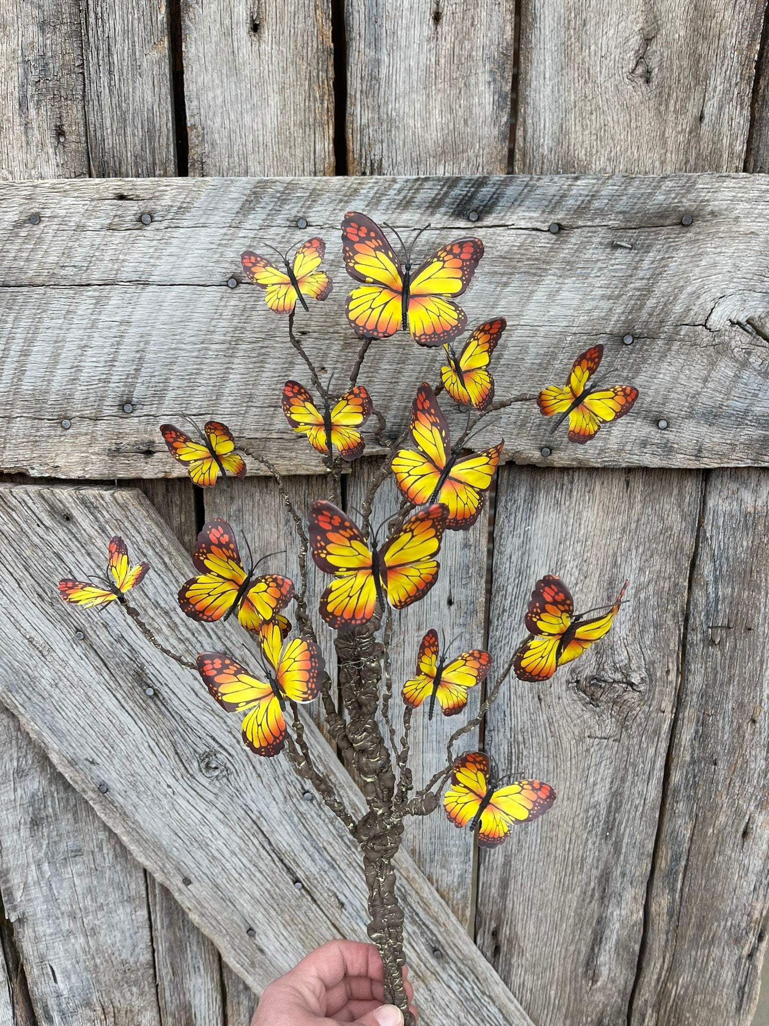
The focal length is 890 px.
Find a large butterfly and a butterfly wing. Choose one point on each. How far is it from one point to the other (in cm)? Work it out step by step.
Large butterfly: pixel (442, 466), depth ≈ 64.7 cm
Butterfly wing: pixel (372, 277), depth ≈ 65.6 cm
Offset in the image plane ≈ 14.8 cm
Depth offset = 65.6 − 64.7 = 0.9 cm
Straight-line distance = √(offset in the image plane² + depth offset²) = √(14.8² + 0.9²) = 14.8 cm
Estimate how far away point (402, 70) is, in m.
0.927
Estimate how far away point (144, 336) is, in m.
0.956
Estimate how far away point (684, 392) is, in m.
0.966
